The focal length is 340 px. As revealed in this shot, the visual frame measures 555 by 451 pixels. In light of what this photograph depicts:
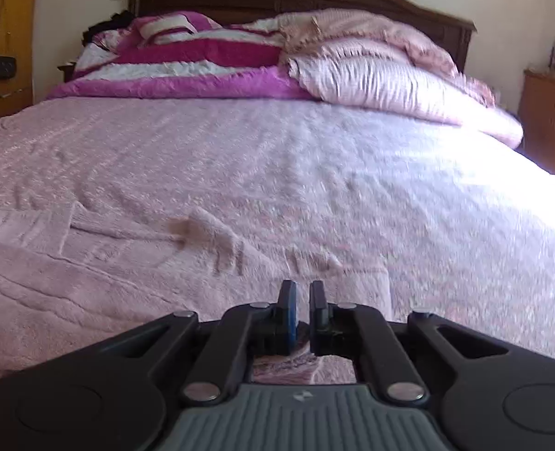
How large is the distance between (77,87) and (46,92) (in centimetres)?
144.7

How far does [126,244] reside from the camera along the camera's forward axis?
302mm

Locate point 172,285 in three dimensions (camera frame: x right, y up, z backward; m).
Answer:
(-0.079, -0.045, -0.250)

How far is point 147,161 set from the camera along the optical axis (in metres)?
0.52

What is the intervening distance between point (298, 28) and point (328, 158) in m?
1.10

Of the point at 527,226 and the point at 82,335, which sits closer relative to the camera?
the point at 82,335

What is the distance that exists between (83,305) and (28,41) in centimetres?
275.1

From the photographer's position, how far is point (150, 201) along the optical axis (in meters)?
0.39

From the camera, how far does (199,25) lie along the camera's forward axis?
1.55 m

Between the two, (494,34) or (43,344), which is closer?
(43,344)

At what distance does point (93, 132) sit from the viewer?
2.238ft

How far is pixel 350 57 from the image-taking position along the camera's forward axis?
1.05 m

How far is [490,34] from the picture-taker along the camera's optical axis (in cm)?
160.8

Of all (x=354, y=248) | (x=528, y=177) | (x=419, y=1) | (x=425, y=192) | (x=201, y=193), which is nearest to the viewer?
(x=354, y=248)

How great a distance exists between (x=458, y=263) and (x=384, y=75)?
90.1 centimetres

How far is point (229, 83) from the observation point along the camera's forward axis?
102.7cm

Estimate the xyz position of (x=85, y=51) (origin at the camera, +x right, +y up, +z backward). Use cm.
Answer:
(-113.2, 97.7, -158.3)

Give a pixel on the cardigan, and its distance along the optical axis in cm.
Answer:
(52, 289), 22.0 cm
